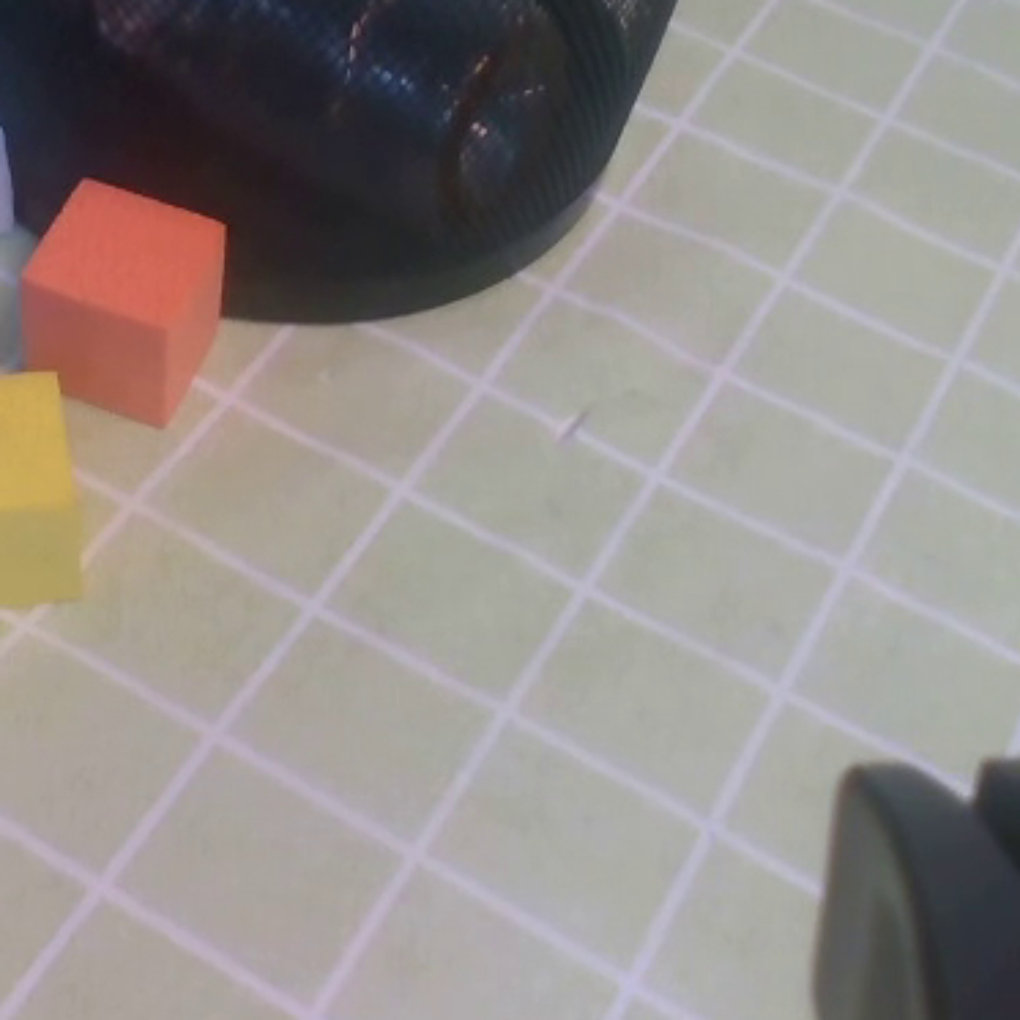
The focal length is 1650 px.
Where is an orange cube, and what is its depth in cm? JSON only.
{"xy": [121, 283], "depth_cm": 37.5}
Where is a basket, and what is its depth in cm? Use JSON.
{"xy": [389, 88], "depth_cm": 39.0}
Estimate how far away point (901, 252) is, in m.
0.455
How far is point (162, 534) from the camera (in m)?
0.378
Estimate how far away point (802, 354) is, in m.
0.430
